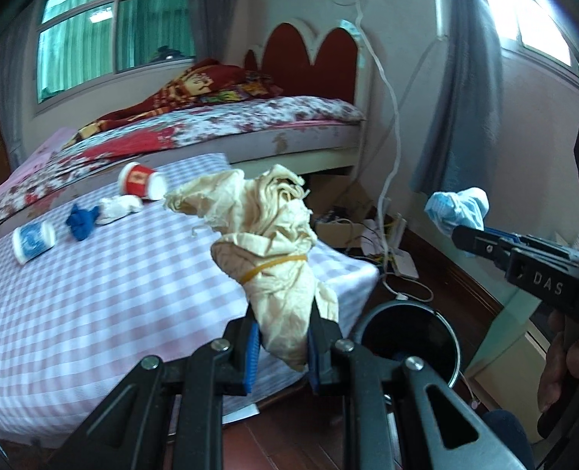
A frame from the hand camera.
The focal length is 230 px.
In this image, is point (466,292) over 200 centimeters away from the camera?
no
How far away does point (152,309) sit from the point where this was shot? Answer in cm.
19.5
Which of these two is further from the camera: point (450,348), point (356,143)?
point (356,143)
How far back from the lens is point (416,266)? Answer in cm.
88.2
Along the viewing direction, how far away is point (315,262)? Answer in cm.
25.1
Looking at this photo, what's the depth of point (382,310)? Answer in cm.
43.4
Estimate the true distance between point (315,262) and point (450,348). Answer in cm.
39.5
How far is point (356,143) located from point (466,292)? Answer in cm.
82.0
